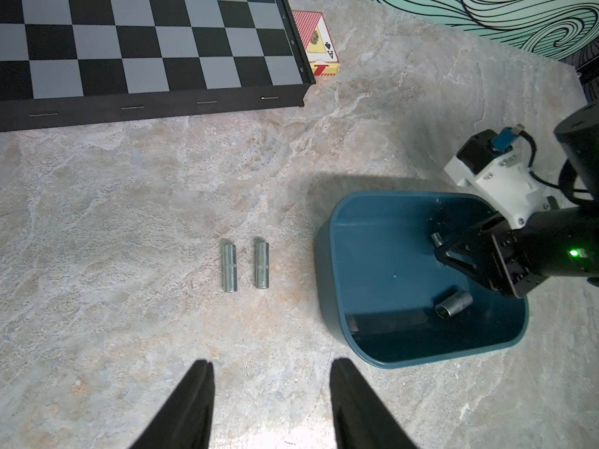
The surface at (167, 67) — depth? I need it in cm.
26.4
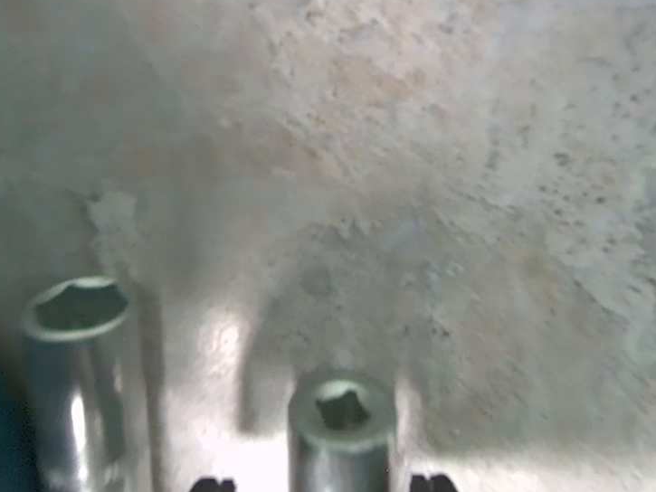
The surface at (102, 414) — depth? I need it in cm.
9.0
